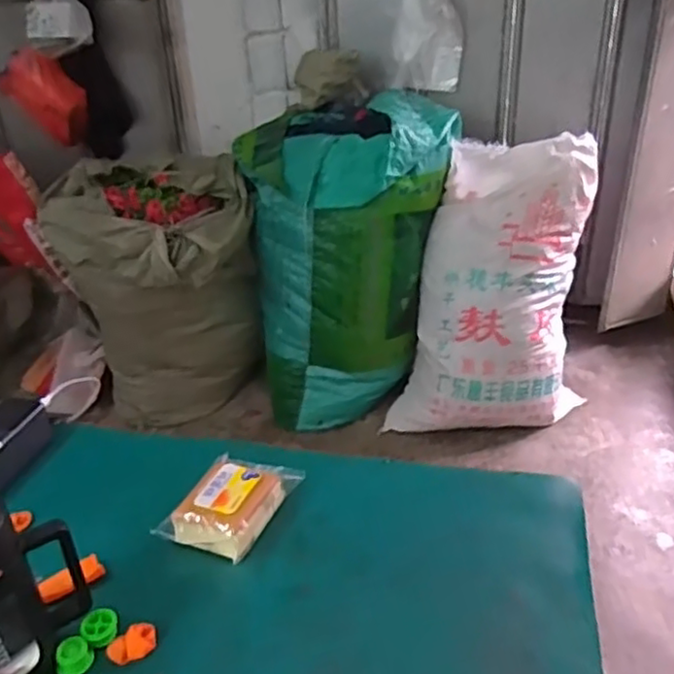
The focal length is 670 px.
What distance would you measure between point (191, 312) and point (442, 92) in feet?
3.24

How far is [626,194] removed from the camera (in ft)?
6.39

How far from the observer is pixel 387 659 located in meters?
0.50

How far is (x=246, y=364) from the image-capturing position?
1981 millimetres

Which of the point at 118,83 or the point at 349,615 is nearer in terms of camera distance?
the point at 349,615

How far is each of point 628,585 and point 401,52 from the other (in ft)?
4.88

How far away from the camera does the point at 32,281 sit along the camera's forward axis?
235.8 cm

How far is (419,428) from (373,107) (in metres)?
0.85

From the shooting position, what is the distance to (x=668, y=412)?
1889 mm

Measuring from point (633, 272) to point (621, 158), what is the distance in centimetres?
33.9

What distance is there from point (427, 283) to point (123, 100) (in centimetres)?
124.6

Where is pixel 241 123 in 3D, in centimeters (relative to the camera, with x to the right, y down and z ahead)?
(-31.2, -69.6, 219.4)

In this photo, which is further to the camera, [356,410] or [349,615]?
[356,410]

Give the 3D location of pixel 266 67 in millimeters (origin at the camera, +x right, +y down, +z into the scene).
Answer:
(-220, -841, 2097)

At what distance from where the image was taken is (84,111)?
7.277 ft

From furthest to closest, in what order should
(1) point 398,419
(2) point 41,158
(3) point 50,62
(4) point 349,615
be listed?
(2) point 41,158 > (3) point 50,62 > (1) point 398,419 > (4) point 349,615

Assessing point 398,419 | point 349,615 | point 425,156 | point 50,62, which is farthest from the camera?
point 50,62

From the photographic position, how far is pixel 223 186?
5.962 ft

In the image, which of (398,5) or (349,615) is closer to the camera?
(349,615)

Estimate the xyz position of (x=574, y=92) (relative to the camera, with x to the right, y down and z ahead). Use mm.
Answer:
(693, -713, 1960)

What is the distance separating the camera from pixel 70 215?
168.9 cm

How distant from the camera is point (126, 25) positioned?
6.933 feet

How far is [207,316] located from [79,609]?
4.405ft
